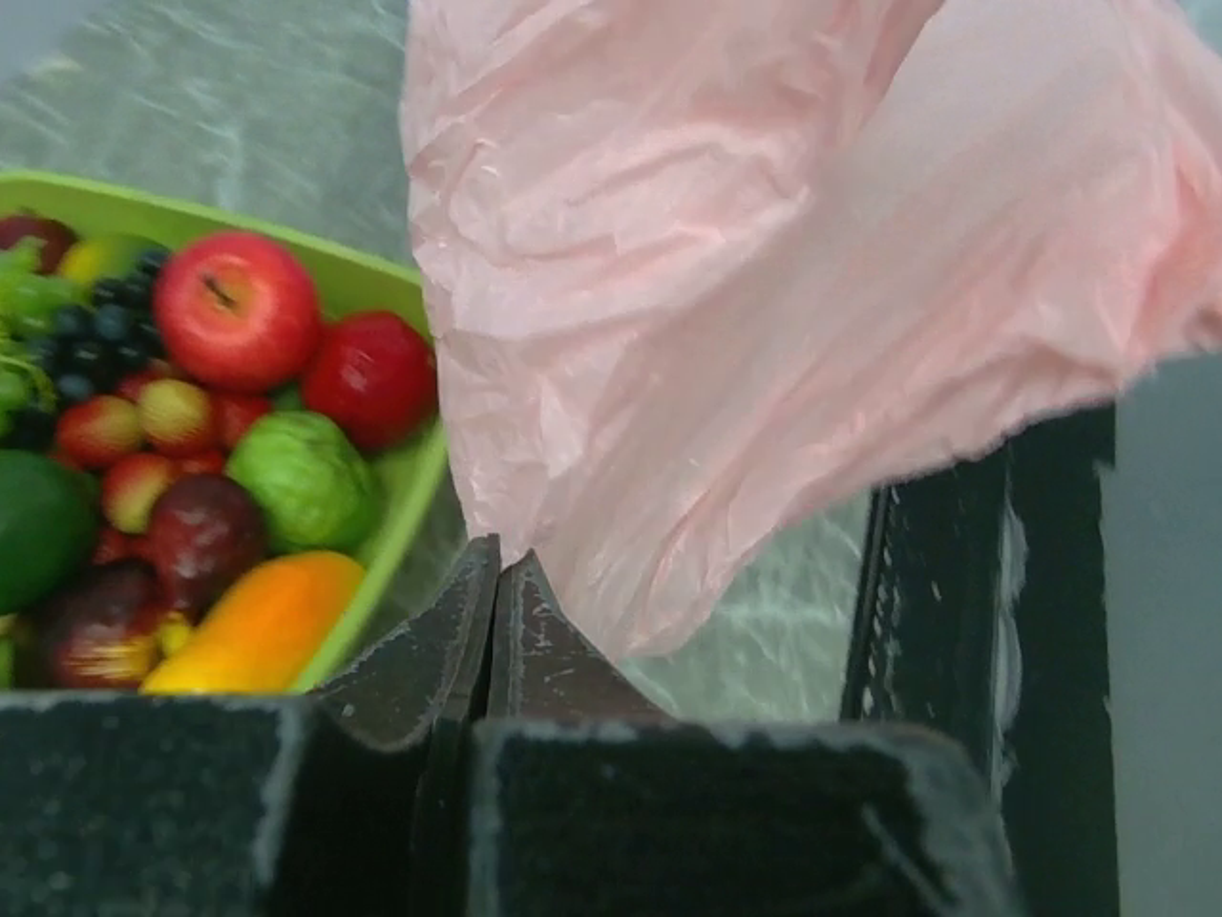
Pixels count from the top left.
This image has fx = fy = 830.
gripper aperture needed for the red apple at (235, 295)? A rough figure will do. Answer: 3 inches
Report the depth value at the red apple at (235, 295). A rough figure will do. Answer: 15 inches
